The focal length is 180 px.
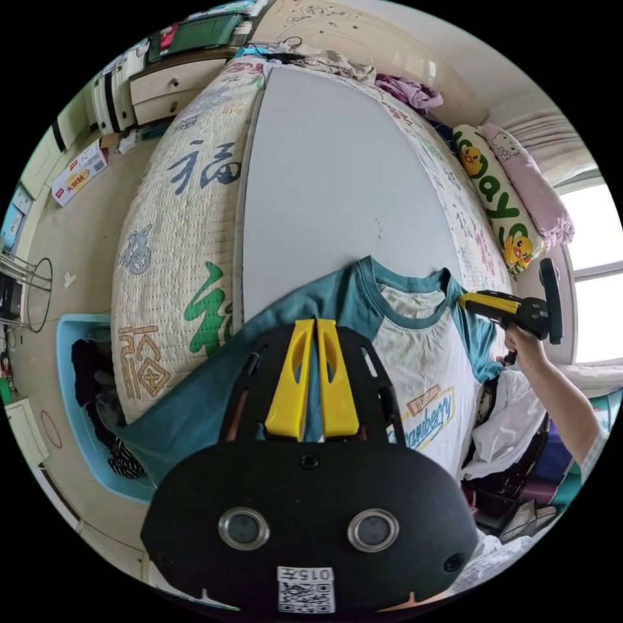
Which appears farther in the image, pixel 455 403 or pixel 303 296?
pixel 455 403

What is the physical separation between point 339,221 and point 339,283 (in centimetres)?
8.8

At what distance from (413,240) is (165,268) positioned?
0.367 metres

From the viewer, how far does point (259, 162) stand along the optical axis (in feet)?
0.602

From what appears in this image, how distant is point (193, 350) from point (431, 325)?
329 mm

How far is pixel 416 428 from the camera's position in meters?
0.237

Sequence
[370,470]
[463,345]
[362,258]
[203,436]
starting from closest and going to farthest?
[370,470] < [203,436] < [362,258] < [463,345]

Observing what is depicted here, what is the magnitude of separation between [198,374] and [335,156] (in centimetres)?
37.4

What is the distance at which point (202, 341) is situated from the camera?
16.4 centimetres

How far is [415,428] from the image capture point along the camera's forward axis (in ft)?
0.776

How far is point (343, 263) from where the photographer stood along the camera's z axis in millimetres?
210

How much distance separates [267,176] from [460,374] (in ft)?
1.600

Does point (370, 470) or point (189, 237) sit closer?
point (370, 470)

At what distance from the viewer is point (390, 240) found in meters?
0.249

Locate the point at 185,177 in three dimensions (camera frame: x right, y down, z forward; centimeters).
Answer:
(-17.9, -19.4, 16.7)

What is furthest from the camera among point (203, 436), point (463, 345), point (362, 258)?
point (463, 345)

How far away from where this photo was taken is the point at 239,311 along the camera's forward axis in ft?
0.562

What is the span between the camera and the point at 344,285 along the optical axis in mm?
202

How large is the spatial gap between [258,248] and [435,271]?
0.302m

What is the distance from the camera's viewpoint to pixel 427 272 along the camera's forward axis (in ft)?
0.904

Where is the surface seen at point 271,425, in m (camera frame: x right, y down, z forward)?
(-0.017, 0.041, 0.061)

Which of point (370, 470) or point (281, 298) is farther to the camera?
point (281, 298)

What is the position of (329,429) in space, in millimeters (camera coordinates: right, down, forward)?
(6, 42, 61)
